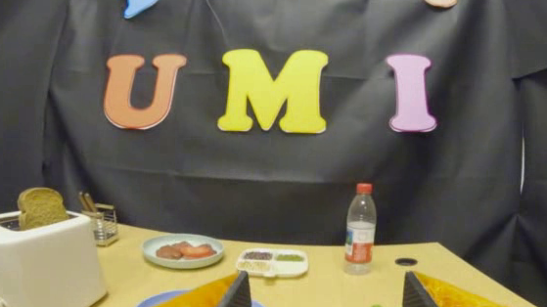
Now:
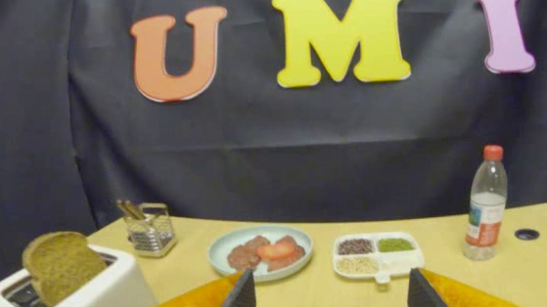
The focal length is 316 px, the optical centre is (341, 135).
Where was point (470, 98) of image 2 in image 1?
[374, 152]
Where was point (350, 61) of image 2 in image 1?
[277, 114]
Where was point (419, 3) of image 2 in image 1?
[341, 69]
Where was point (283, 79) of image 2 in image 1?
[222, 124]
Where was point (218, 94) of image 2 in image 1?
[169, 129]
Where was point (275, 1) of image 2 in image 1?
[225, 58]
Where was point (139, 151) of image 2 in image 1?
[98, 166]
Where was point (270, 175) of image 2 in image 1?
[201, 200]
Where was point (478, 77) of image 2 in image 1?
[383, 135]
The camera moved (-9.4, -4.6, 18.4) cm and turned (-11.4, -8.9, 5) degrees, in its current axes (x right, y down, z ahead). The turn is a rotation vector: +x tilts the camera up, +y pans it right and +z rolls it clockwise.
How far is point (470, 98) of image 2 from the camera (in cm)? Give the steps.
In image 1: (374, 152)
Lens distortion: too large to triangulate
Depth ≈ 82.0 cm
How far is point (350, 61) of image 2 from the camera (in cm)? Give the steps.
In image 1: (277, 114)
Lens distortion: too large to triangulate
Depth ≈ 82.9 cm
